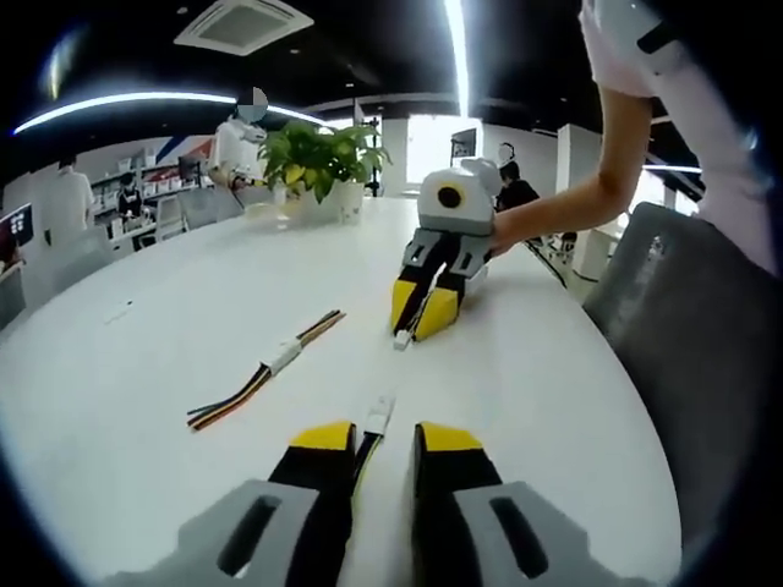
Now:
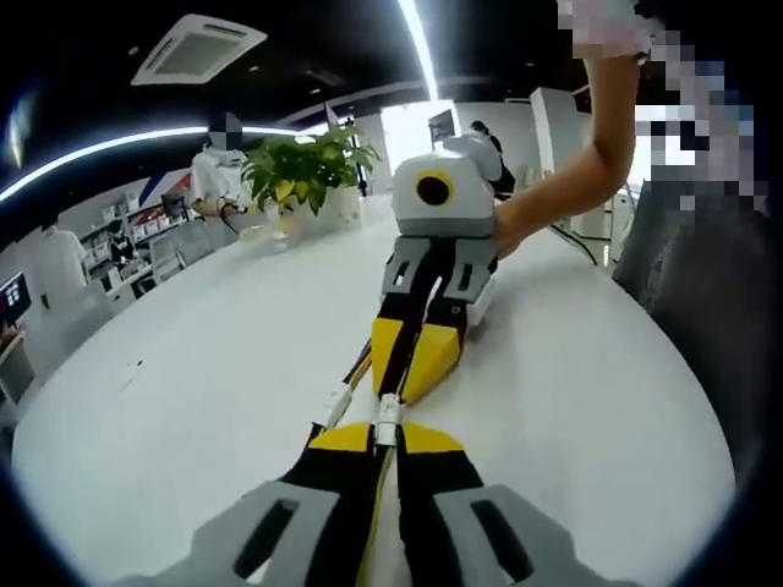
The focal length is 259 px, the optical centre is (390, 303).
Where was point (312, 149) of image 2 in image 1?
[329, 142]
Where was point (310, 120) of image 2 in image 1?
[336, 112]
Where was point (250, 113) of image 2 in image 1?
[281, 93]
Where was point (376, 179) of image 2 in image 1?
[389, 182]
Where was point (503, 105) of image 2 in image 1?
[529, 135]
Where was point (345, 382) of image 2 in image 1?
[297, 338]
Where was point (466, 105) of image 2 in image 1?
[493, 128]
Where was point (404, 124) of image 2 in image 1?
[429, 134]
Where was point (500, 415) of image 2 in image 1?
[421, 392]
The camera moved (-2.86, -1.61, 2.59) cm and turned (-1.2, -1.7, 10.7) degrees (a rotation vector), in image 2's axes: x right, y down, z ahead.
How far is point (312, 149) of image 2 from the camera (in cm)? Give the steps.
In image 1: (329, 142)
Lens distortion: too large to triangulate
Depth by eye: about 54.1 cm
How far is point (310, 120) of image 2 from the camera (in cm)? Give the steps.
In image 1: (336, 112)
Lens distortion: too large to triangulate
Depth by eye: about 465.9 cm
